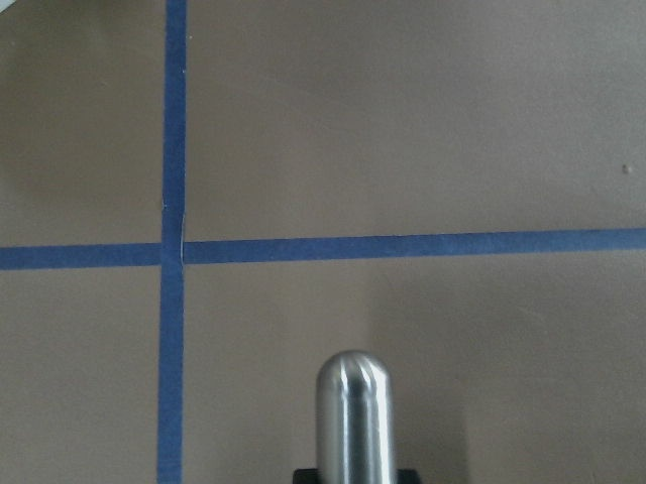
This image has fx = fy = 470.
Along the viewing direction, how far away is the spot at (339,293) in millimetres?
199 millimeters
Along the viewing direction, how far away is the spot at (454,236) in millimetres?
205 millimeters
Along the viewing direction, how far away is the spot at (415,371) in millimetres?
195 millimeters
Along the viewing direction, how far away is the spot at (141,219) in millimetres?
200 millimeters
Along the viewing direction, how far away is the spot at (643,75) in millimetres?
221 millimeters
